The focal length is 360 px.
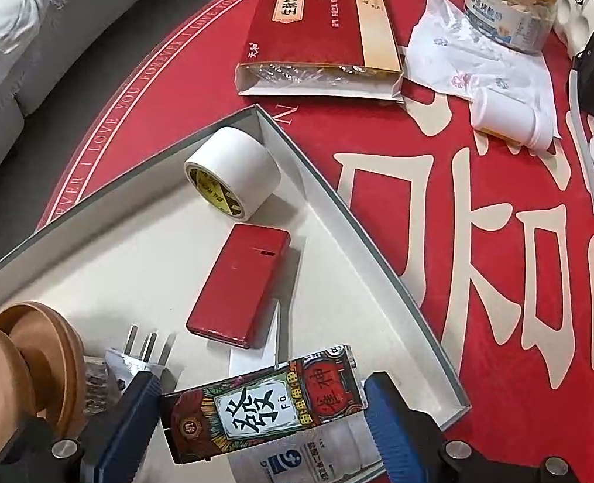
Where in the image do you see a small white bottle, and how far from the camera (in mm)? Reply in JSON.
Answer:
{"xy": [505, 115], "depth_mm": 218}

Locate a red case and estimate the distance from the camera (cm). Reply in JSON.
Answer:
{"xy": [241, 287], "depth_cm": 17.7}

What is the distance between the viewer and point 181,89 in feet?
0.916

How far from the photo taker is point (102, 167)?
0.248 metres

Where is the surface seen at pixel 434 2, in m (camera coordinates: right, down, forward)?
(0.154, -0.264, 0.311)

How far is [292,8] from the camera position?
29.2 centimetres

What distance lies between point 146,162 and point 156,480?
0.183m

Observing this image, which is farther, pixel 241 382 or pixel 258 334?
pixel 258 334

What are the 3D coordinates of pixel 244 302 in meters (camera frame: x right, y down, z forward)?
(-0.025, 0.030, 0.172)

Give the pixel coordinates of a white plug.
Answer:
(139,362)

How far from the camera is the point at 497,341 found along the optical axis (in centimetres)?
18.2

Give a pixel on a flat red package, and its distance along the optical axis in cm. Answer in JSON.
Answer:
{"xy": [318, 24], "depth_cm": 27.6}

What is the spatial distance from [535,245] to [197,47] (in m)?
0.332

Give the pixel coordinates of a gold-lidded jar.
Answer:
(514, 6)

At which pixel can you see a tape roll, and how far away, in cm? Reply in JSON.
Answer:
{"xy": [236, 170], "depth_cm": 17.9}

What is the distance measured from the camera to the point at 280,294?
0.196 m

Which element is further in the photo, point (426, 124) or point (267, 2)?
point (267, 2)

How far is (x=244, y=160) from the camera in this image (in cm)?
18.1

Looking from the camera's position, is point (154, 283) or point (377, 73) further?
point (377, 73)

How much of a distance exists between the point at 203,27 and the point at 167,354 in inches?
12.75

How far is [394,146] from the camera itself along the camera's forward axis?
0.790 feet

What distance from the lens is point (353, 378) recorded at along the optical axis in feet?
0.364

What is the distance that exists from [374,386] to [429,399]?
8.6 centimetres
